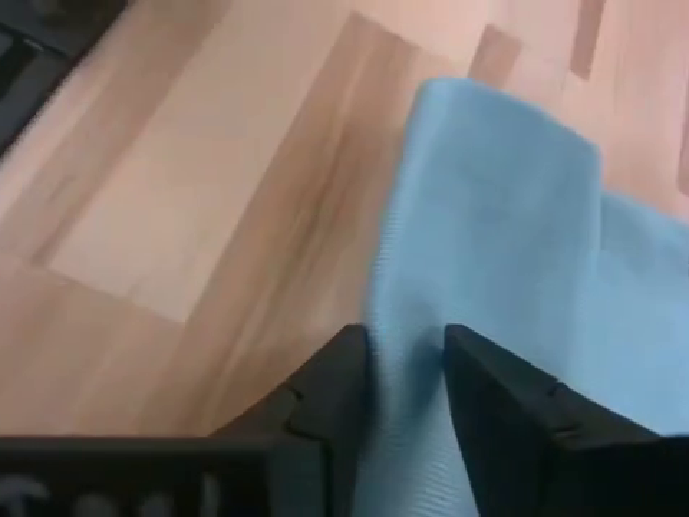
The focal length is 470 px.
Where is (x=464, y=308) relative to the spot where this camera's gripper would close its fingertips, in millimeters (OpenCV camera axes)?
(18, -6, 15)

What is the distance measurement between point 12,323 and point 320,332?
0.067 m

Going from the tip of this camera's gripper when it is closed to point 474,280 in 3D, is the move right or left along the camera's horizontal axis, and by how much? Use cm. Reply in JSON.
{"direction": "right", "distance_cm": 2.2}

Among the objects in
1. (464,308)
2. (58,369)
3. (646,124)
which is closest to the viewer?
(58,369)

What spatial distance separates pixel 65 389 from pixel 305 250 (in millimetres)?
62

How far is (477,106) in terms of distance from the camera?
14.1 centimetres

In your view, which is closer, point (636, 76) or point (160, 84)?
point (160, 84)

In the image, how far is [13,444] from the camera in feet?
0.116

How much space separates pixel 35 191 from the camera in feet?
0.360

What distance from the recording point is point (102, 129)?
4.64 inches

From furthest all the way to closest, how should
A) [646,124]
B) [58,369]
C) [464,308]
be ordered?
1. [646,124]
2. [464,308]
3. [58,369]

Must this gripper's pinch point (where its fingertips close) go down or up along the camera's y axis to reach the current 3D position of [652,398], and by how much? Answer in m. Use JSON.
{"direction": "down", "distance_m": 0.022}

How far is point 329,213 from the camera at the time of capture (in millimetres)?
127

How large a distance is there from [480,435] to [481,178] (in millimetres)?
78

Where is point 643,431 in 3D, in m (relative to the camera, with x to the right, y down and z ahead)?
(0.040, 0.023, 0.060)

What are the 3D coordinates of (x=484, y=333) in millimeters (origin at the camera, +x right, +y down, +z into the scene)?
(37, 20, 123)

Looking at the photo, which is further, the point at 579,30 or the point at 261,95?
the point at 579,30

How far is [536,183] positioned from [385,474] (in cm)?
9.4

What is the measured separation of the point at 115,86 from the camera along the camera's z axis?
0.122 metres

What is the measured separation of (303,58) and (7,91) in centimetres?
7.6

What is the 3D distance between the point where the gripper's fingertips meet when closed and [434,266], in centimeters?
2.5

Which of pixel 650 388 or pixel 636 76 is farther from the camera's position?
pixel 636 76

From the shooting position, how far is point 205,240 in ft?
0.382

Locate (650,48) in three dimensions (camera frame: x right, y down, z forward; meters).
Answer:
(0.124, -0.085, 0.183)

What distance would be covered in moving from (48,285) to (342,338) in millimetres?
67

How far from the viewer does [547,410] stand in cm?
6.4

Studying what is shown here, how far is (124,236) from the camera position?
112mm
